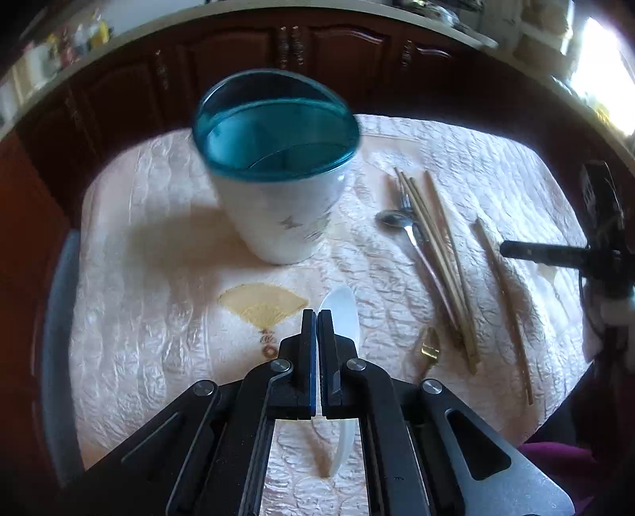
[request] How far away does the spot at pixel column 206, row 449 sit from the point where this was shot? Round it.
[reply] About 0.05 m.
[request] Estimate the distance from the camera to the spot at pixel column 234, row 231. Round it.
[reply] About 0.24 m.
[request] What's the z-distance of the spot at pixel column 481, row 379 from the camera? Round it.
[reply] About 0.17 m.
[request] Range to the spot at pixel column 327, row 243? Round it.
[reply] About 0.25 m.
